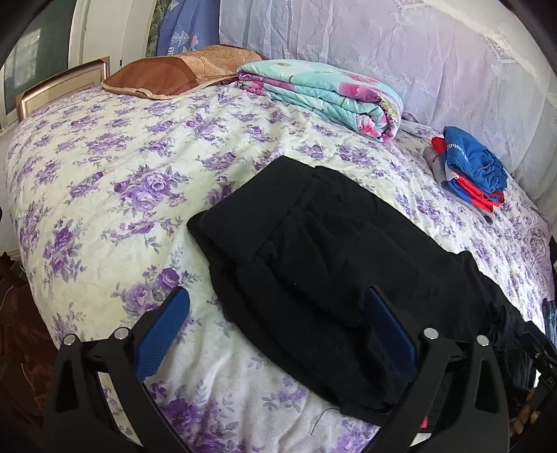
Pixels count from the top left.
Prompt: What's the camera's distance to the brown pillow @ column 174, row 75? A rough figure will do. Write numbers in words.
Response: thirty-seven centimetres

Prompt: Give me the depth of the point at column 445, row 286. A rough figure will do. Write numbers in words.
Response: sixteen centimetres

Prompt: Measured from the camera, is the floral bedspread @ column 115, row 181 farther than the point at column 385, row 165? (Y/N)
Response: N

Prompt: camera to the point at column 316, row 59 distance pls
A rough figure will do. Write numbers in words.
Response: sixty-six centimetres

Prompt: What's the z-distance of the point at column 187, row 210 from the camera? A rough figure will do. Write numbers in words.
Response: sixteen centimetres

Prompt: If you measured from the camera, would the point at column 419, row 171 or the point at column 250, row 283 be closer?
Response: the point at column 250, row 283

